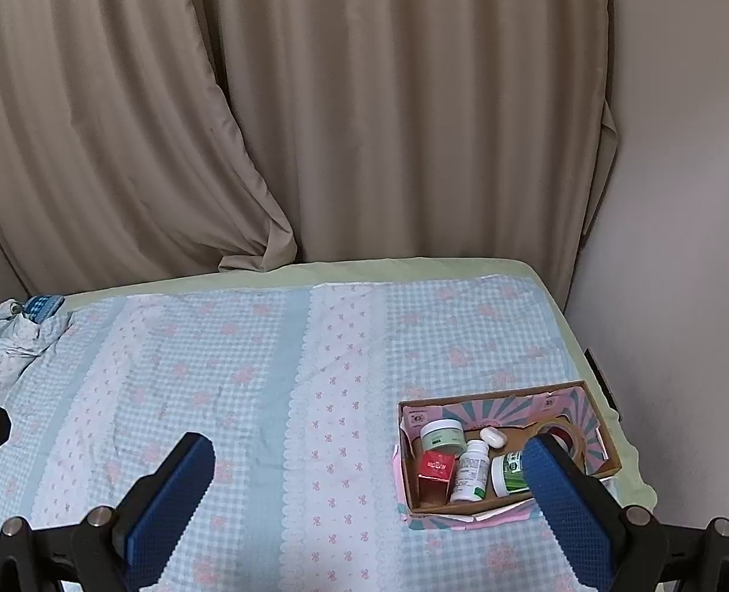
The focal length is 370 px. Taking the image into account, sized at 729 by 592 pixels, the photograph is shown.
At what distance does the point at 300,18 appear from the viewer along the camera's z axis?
24.26 inches

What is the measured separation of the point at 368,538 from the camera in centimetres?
44.2

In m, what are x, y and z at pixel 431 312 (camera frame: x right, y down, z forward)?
(0.148, 0.034, 0.795)

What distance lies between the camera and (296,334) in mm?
774

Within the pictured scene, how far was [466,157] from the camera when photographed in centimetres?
85.0

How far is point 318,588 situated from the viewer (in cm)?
38.3

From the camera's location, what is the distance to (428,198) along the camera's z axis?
0.953 m

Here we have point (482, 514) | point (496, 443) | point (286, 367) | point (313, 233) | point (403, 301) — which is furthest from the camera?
point (313, 233)

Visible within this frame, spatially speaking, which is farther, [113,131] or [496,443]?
[113,131]

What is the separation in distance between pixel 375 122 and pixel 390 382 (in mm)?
592

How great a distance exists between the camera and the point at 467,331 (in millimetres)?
742

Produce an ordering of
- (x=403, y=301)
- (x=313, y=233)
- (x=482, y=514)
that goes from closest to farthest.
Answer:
(x=482, y=514)
(x=403, y=301)
(x=313, y=233)

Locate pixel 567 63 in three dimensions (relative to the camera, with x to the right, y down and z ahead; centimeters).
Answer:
(46.3, -55.3, 62.1)

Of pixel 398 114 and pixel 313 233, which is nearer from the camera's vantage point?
pixel 398 114

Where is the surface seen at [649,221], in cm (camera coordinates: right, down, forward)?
(63.0, -18.2, 61.5)

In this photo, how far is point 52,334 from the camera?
78.4cm

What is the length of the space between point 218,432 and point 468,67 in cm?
92.2

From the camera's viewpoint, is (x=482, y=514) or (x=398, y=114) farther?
(x=398, y=114)

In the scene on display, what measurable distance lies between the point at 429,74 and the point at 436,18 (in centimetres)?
14.6

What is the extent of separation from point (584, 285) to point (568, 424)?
21.88 inches

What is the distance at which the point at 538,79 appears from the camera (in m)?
0.667

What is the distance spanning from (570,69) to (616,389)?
2.611 ft

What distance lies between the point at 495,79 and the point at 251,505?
100.6 cm
